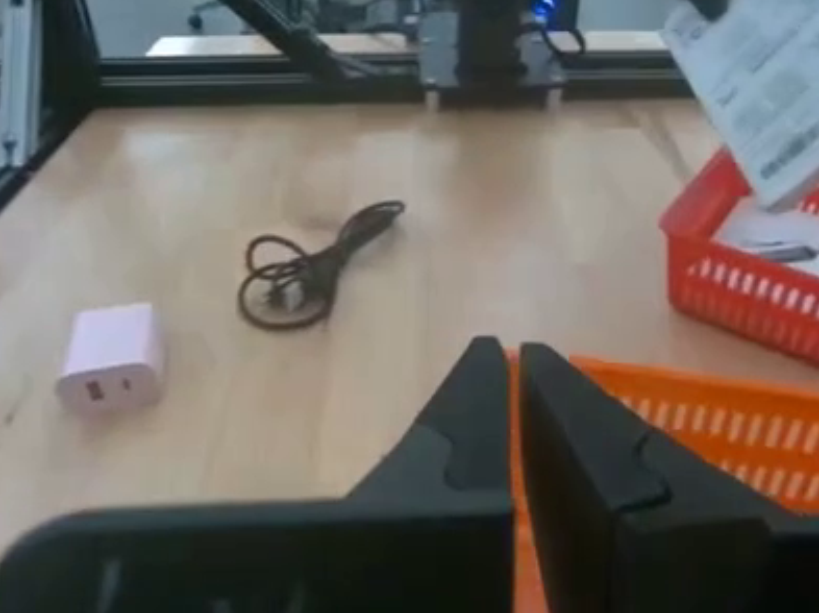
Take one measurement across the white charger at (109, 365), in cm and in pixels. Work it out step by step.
True size: about 5.0 cm
Endpoints: (102, 309), (115, 409)
Apparent size = sqrt((115 - 102)^2 + (409 - 309)^2) = 101 px
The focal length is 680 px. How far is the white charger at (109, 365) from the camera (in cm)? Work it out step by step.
Distance from the camera = focal length * true size / apparent size = 680 * 5.0 / 101 = 33.7 cm
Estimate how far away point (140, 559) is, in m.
0.04
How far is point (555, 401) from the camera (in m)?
0.08
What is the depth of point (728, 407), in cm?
26.4
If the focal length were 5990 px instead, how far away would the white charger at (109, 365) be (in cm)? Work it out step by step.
Distance from the camera = focal length * true size / apparent size = 5990 * 5.0 / 101 = 296.5 cm
